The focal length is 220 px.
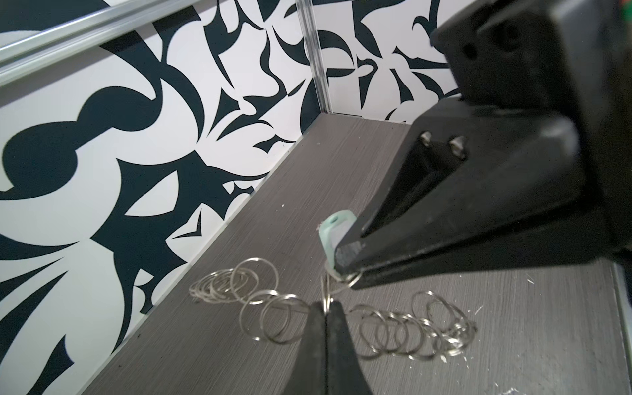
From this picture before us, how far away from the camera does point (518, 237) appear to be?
6.4 centimetres

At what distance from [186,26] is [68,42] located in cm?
19.1

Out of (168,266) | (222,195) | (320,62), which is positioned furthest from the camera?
(320,62)

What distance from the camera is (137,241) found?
1.530 feet

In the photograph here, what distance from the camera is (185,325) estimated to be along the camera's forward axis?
0.451 meters

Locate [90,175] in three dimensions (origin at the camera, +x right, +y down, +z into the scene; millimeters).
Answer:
(-376, -35, 385)

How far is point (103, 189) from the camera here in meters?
0.404

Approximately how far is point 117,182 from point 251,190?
0.308 m

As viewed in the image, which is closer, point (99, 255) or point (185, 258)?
point (99, 255)

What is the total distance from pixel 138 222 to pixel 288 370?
38.6 centimetres

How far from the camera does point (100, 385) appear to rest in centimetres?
42.3

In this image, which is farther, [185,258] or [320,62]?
[320,62]

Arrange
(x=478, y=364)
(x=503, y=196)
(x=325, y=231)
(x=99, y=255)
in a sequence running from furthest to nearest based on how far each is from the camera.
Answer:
(x=99, y=255)
(x=478, y=364)
(x=325, y=231)
(x=503, y=196)

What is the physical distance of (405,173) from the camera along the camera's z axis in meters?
0.100

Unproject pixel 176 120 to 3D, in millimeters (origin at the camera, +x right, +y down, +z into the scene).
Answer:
(-287, -150, 467)

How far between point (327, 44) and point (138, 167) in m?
0.612

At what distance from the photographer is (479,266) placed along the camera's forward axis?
2.85 inches

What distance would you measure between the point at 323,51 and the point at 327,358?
821 millimetres

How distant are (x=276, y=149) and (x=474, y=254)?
689 mm

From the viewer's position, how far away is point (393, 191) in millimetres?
98

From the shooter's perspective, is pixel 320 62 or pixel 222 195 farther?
pixel 320 62

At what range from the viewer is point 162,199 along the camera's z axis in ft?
1.586

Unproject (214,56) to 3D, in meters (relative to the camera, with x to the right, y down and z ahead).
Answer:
(-0.224, -0.294, 0.491)
